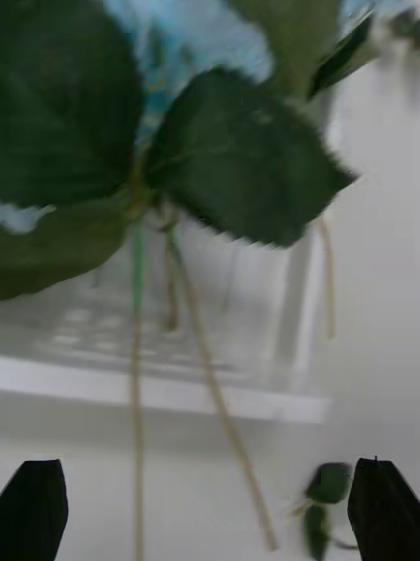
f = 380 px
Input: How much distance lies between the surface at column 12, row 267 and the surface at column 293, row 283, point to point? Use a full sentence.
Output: The direct distance between the surface at column 12, row 267 and the surface at column 293, row 283 works out to 22.8 centimetres.
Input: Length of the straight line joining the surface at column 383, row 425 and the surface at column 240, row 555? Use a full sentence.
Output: The Euclidean distance from the surface at column 383, row 425 to the surface at column 240, row 555 measures 18.0 centimetres.
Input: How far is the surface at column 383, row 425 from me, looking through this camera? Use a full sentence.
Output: From the lens, the surface at column 383, row 425 is about 37.5 centimetres away.
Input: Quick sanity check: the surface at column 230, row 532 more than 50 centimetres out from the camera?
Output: nope
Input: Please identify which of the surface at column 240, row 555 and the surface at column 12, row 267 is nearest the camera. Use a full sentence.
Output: Between the surface at column 240, row 555 and the surface at column 12, row 267, the lens is nearest to the surface at column 12, row 267.
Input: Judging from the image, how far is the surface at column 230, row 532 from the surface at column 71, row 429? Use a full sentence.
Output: In the real scene, the surface at column 230, row 532 and the surface at column 71, row 429 are separated by 16.5 centimetres, point to point.
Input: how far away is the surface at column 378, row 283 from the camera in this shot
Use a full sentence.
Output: From the lens, the surface at column 378, row 283 is about 38.0 centimetres away.
